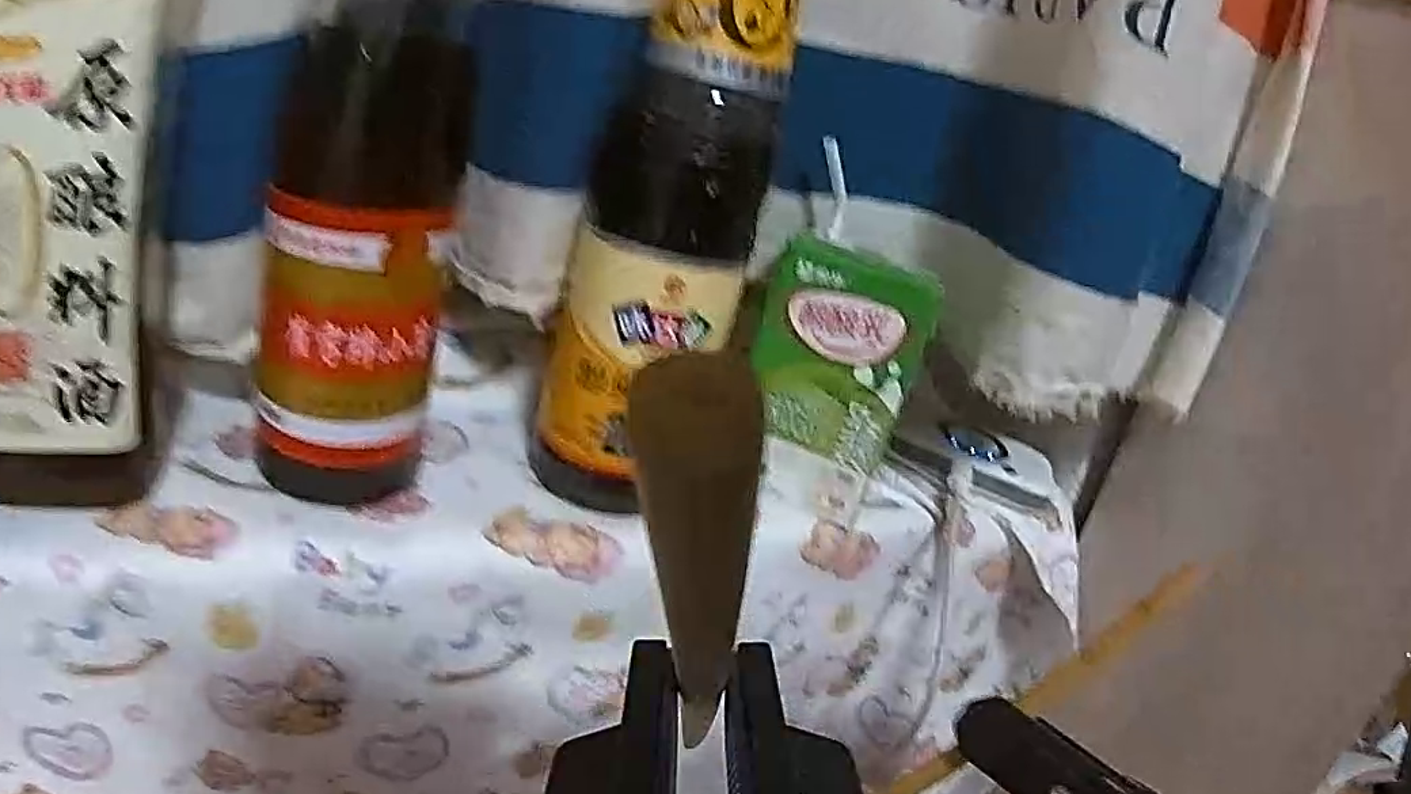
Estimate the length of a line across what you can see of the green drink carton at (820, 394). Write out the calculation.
Actual span ≈ 10.2 cm
Opposite edges: (787, 488), (869, 255)
Span in pixels = √((869 − 787)² + (488 − 255)²) = 247 px
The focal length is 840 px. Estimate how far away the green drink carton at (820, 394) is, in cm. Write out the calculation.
Distance from the camera = focal length × actual span / span in pixels = 840 × 10.2 / 247 = 34.7 cm
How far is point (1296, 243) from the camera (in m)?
0.315
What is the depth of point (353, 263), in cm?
22.5
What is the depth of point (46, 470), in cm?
20.5
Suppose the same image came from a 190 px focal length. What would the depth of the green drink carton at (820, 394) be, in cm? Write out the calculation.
Distance from the camera = focal length × actual span / span in pixels = 190 × 10.2 / 247 = 7.8 cm
